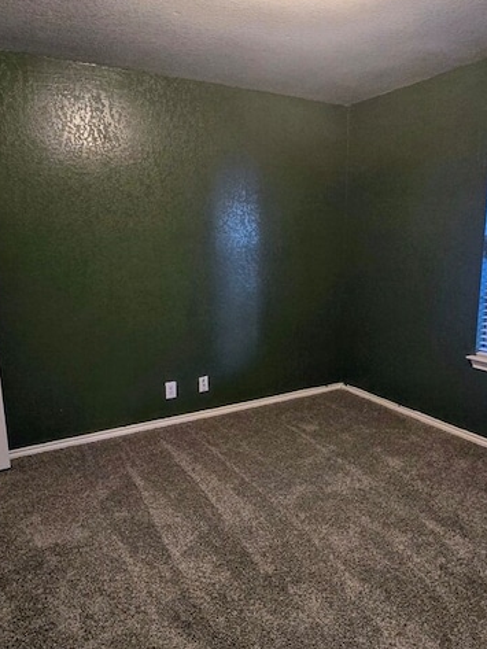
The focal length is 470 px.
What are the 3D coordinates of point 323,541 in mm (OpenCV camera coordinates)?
(368, 988, 2088)

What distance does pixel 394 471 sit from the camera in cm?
267

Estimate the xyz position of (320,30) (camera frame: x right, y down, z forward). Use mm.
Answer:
(410, -1532, 2454)

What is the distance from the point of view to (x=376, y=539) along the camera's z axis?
6.80 ft

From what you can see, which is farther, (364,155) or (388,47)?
(364,155)

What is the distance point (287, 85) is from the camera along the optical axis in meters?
3.40

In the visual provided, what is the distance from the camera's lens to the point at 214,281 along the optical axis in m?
3.57

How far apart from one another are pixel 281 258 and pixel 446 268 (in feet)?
4.18

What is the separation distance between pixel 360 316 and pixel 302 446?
4.60 feet

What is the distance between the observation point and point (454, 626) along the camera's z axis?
1.58m

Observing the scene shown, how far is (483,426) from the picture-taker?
2960 mm

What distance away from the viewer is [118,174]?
3157mm

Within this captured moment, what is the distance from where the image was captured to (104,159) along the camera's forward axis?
3106 millimetres

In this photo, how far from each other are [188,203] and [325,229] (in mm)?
1240

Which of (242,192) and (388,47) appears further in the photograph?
(242,192)

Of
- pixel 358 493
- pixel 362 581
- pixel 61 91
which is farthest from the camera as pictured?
pixel 61 91

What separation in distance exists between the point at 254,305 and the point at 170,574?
2.21 metres

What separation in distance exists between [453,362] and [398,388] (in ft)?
1.90

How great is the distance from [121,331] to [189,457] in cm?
100

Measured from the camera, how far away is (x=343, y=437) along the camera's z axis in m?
3.17

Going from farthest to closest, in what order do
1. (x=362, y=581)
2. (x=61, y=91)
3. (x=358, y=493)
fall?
(x=61, y=91) → (x=358, y=493) → (x=362, y=581)

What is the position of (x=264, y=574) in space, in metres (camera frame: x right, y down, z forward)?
(0.09, 1.03, 1.89)

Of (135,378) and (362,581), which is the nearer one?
(362,581)
